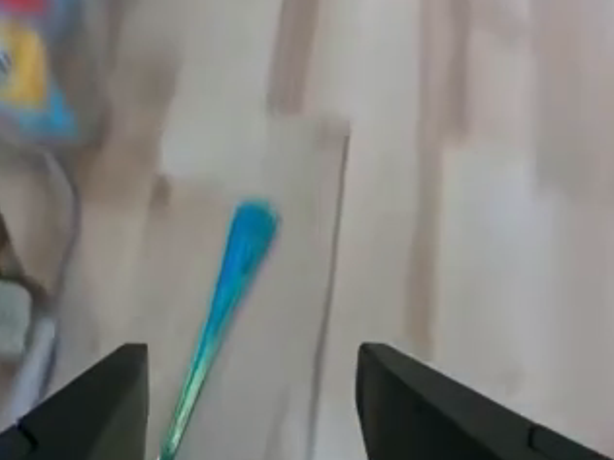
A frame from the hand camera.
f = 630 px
How far from the camera would you say the spot at [105, 426] is? [cm] Roughly is fine. Reply in plain English.
About 7cm.
How far away does the spot at [78, 257] sit from the point where this was shot? [cm] Roughly is fine. Reply in plain English.
The camera is 27cm from the spot at [78, 257].
I want to know how far the spot at [41, 90] is from the camera. [cm] Roughly is fine. Reply in plain English.
It's roughly 26cm from the lens.
closer to camera: the spot at [39, 115] or the spot at [486, 76]? Reply in plain English.
That's the spot at [39, 115].
Along the viewing direction, how far away is the spot at [67, 117]? [cm] Roughly is fine. Reply in plain English.
Depth: 27cm.
Not the pixel distance, the real one: how far is the spot at [105, 426] from the spot at [67, 117]? [cm] Roughly is fine. Reply in plain English.
Approximately 23cm.
